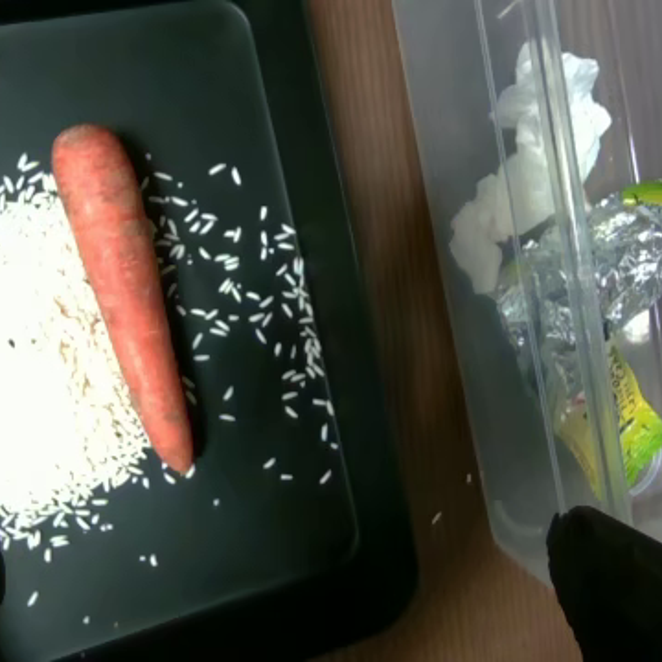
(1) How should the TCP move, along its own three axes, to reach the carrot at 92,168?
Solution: It's 6.4 cm left, 3.1 cm up and 14.9 cm forward in the gripper's frame.
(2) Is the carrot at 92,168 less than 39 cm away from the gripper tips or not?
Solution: yes
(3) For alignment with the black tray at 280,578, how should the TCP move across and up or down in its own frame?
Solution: Go 0.5 cm right and 14.4 cm down.
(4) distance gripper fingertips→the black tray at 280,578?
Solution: Close to 18.8 cm.
